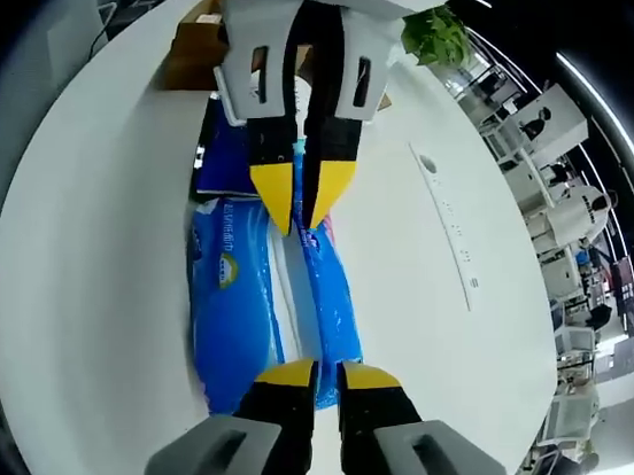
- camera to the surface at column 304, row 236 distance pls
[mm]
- Roughly 143 millimetres.
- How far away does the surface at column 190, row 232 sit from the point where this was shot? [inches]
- Roughly 6.6 inches.
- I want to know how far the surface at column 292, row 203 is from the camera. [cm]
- Roughly 12.9 centimetres.
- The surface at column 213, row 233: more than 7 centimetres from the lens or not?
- Yes.
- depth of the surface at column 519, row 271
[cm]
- Roughly 43.2 centimetres.
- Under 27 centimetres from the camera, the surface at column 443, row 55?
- No.
